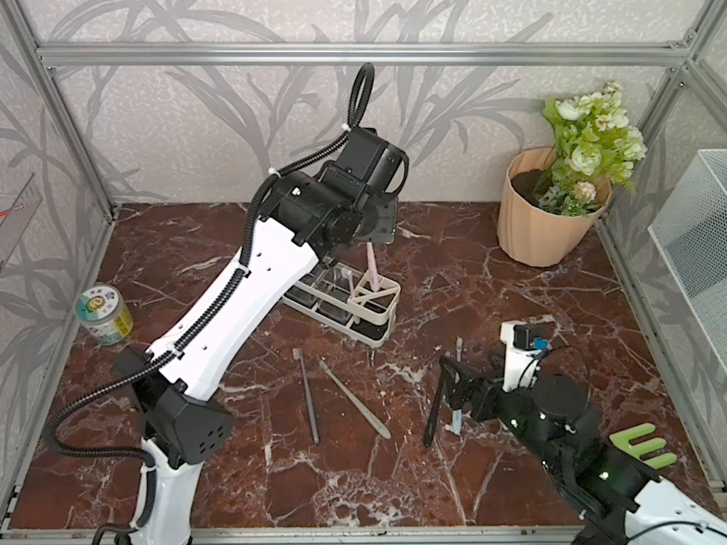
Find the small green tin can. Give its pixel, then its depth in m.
(100, 309), 0.954 m
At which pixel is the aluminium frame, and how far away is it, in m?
(566, 52), 0.976 m
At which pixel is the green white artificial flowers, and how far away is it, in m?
(596, 149), 0.933 m
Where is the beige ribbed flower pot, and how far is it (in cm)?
(529, 233), 102.5 cm
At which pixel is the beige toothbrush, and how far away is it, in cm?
(377, 422), 89.1 cm
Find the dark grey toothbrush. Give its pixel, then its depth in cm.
(296, 355), 98.0 cm
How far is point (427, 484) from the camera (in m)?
0.837
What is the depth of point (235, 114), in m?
1.088
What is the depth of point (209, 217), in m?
1.219
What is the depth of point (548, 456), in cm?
62.9
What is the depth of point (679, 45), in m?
0.952
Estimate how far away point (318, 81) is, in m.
1.029
